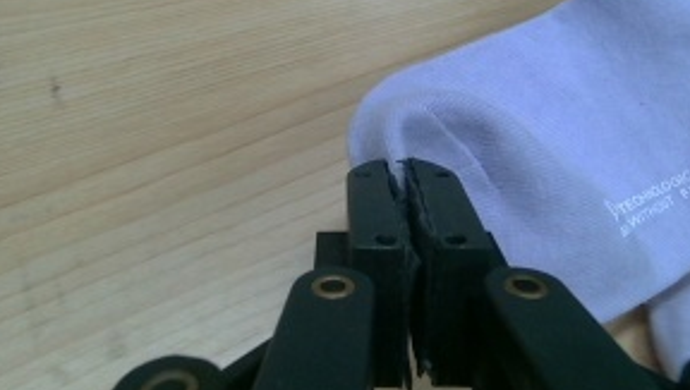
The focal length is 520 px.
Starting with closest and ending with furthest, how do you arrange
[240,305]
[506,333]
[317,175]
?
[506,333] → [240,305] → [317,175]

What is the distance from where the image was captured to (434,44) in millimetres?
215

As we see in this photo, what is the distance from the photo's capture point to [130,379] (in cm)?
6.1

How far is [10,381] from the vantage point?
5.85 inches

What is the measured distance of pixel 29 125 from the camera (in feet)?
0.60

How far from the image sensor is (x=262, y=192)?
180 millimetres

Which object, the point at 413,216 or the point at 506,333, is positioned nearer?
the point at 506,333

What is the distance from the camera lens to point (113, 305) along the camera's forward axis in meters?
0.16

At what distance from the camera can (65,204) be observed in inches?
6.78

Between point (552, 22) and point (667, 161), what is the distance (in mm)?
51

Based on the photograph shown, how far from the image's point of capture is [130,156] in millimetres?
182

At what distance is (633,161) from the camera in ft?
0.44

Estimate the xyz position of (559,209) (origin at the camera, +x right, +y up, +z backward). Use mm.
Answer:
(47, -3, -114)

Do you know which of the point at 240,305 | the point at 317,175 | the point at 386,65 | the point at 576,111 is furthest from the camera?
the point at 386,65

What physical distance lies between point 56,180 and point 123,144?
0.97 inches

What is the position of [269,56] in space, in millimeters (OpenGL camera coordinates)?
(-30, 56, -206)

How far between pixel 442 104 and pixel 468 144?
11mm

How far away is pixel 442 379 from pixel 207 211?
0.11 meters

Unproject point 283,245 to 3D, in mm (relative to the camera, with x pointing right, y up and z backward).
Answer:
(-20, -16, -172)

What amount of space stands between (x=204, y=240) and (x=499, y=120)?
0.338 feet

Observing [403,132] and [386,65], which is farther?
[386,65]

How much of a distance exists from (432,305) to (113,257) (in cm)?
12.3

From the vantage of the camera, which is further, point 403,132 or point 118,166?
point 118,166
